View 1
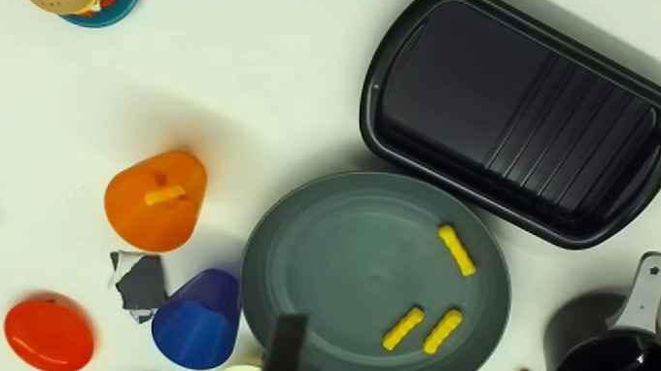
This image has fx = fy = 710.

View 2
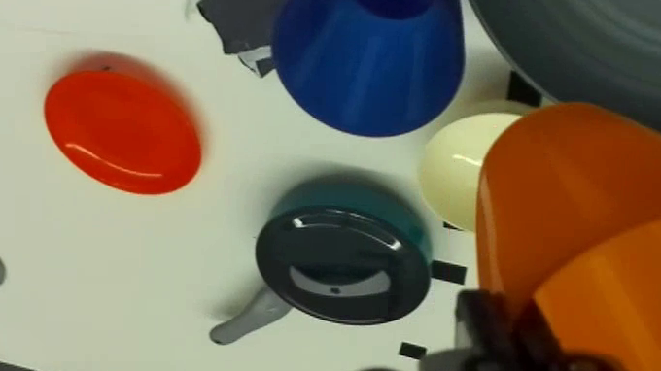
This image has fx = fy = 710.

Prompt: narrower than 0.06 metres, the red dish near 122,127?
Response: no

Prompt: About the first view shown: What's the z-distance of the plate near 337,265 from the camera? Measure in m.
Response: 0.679 metres

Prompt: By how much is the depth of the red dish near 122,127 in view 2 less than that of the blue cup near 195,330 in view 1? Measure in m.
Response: 0.226 metres

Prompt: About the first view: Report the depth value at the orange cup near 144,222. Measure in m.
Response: 0.573 metres

